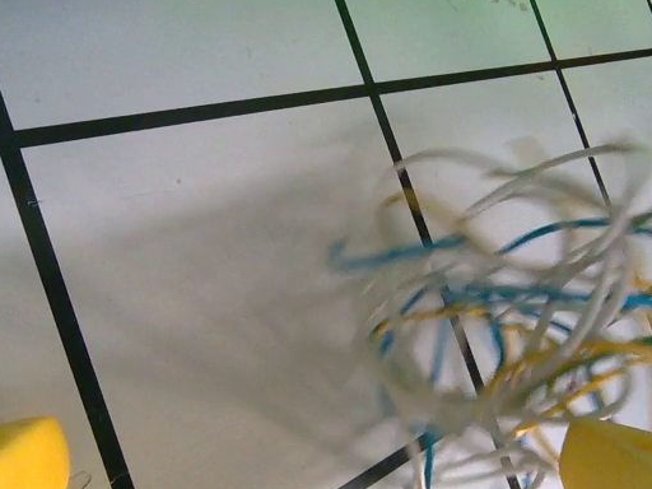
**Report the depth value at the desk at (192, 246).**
0.116 m.

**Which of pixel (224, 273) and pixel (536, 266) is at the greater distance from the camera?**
Pixel (536, 266).

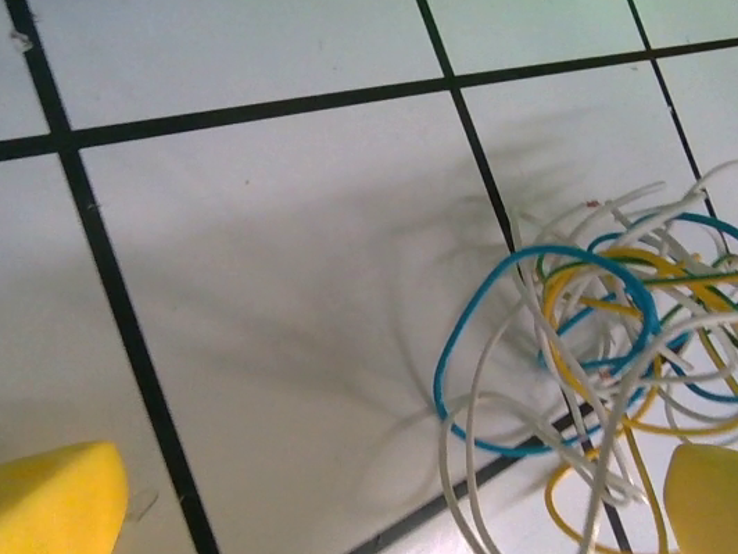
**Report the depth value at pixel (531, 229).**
0.157 m.

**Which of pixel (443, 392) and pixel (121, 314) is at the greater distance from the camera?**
Pixel (443, 392).

